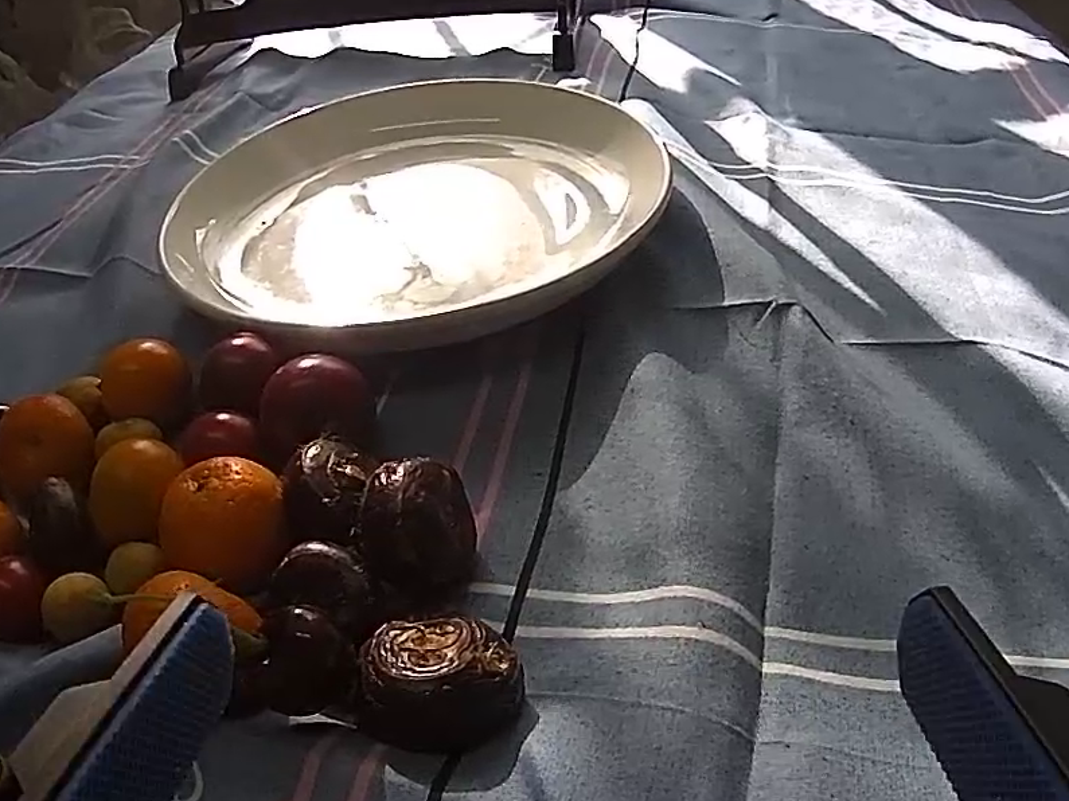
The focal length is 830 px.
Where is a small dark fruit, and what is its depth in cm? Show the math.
Position in the image: (417, 520)
Endpoints: (417, 458), (417, 592)
Apparent size = 592 - 458 = 134 px
True size ≈ 3.9 cm
Depth = focal length * true size / apparent size = 830 * 3.9 / 134 = 24.2 cm
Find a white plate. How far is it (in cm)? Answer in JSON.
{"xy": [432, 211], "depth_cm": 42.5}
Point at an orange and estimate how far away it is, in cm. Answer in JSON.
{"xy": [223, 527], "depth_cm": 23.4}
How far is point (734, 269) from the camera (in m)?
0.361
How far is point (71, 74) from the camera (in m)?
1.233
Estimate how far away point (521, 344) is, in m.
0.346
